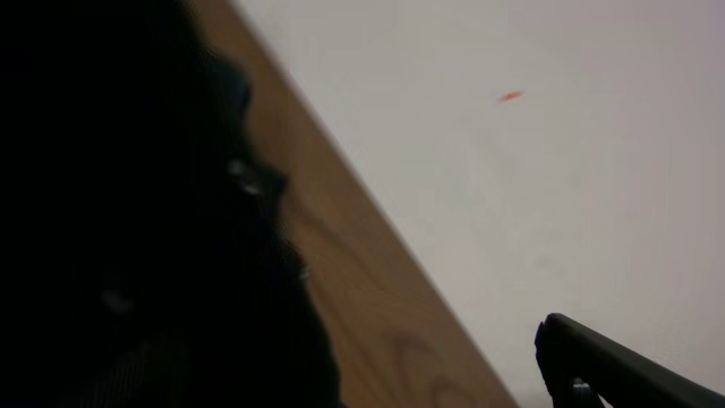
Prompt: depth of pixel (521, 320)
(Unit: centimeters) Tell me briefly.
Response: About 43.7 cm.

Prompt: depth of pixel (619, 215)
(Unit: centimeters) Tell me briefly.
Response: About 30.6 cm.

Prompt: depth of pixel (649, 64)
(Unit: centimeters) Tell me briefly.
Response: About 23.3 cm.

Prompt: depth of pixel (697, 321)
(Unit: centimeters) Tell me briefly.
Response: About 34.4 cm.

